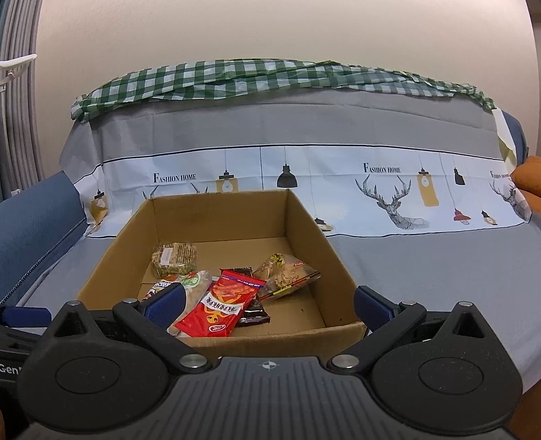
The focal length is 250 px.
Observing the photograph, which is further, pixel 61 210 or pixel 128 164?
pixel 128 164

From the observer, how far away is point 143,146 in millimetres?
671

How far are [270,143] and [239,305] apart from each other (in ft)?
1.684

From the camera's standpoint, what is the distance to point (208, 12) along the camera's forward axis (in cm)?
67.9

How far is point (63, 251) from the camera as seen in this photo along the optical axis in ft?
1.613

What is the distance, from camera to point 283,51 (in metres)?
0.756

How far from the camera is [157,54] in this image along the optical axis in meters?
0.719

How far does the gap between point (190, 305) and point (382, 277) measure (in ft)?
1.111

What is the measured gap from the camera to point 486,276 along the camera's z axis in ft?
1.339

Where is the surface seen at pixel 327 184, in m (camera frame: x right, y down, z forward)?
(0.159, -0.099, 0.712)

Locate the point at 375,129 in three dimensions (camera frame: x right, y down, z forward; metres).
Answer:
(0.324, -0.279, 0.720)

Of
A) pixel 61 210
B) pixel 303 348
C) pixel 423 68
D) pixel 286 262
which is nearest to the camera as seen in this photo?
pixel 303 348

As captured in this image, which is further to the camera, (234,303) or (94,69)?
(94,69)

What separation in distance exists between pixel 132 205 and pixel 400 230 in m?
0.742

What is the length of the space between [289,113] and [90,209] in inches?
25.19

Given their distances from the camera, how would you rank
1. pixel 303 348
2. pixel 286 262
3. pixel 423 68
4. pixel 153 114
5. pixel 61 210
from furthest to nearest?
1. pixel 423 68
2. pixel 153 114
3. pixel 61 210
4. pixel 286 262
5. pixel 303 348

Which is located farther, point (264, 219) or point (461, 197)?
point (461, 197)

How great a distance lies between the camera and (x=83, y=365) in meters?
0.044

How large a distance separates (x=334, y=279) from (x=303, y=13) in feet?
2.999

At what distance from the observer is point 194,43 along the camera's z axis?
719 mm

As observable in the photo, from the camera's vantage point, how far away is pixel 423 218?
65.3 cm

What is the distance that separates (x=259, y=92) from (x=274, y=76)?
67 mm

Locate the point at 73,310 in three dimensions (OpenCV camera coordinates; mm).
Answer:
(-73, 33, 71)
